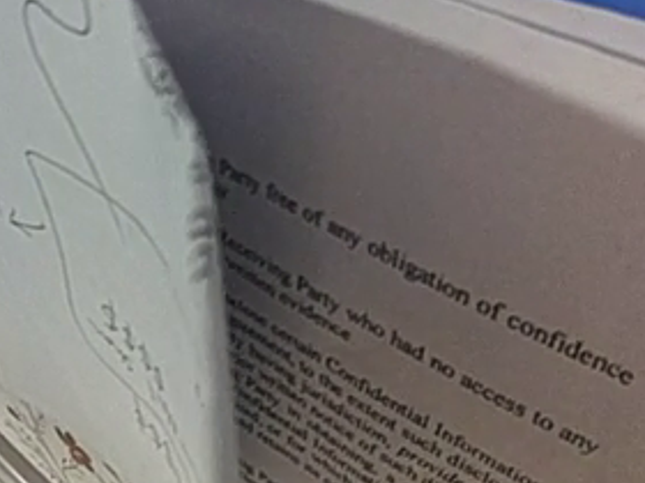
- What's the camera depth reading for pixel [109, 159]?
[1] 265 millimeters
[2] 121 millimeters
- 2
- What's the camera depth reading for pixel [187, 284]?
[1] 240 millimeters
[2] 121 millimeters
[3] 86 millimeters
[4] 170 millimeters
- 2
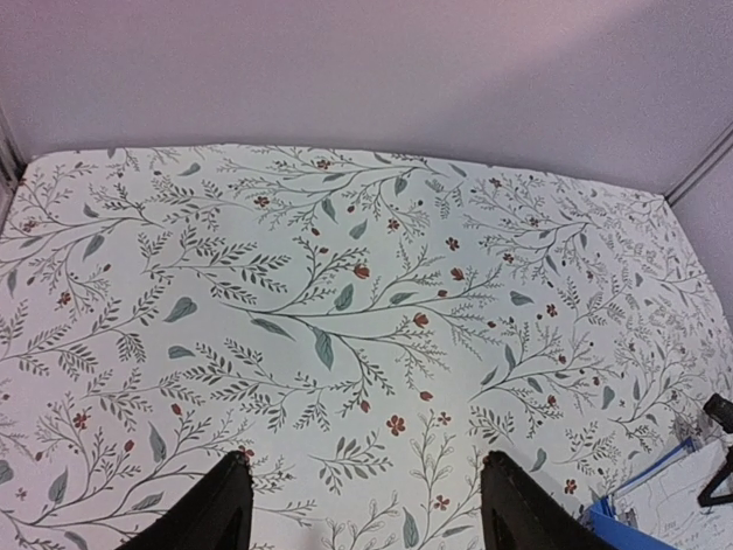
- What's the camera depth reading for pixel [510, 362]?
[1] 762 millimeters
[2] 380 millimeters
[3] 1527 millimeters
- 2
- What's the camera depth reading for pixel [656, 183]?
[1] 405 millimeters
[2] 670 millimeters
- 2
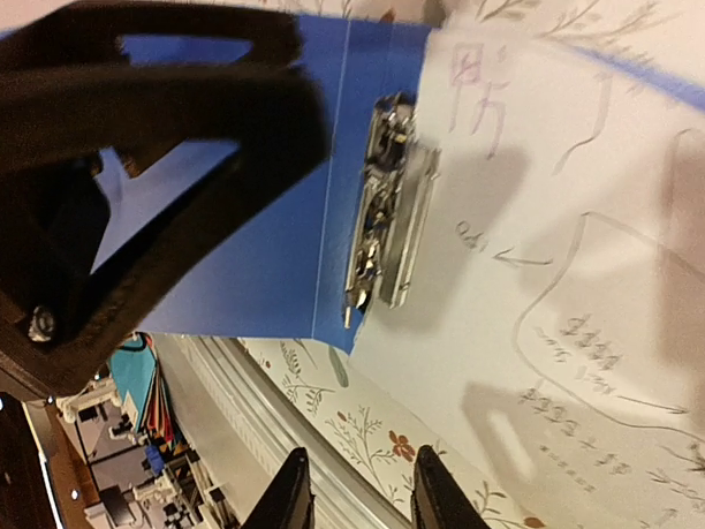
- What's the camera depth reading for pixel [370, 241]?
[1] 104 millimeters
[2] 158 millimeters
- 2
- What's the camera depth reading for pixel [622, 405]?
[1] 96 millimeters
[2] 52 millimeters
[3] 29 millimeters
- 1
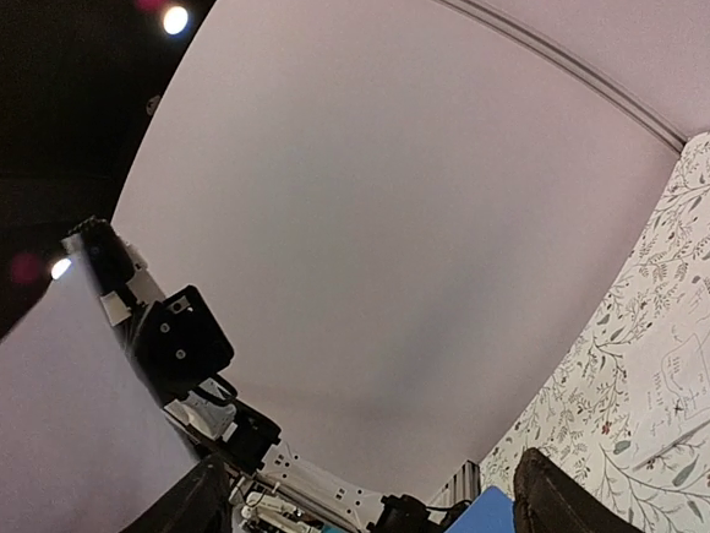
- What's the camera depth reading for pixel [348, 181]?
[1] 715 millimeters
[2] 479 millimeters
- 1
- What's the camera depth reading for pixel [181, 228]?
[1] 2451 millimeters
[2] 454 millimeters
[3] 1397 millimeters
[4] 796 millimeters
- 4
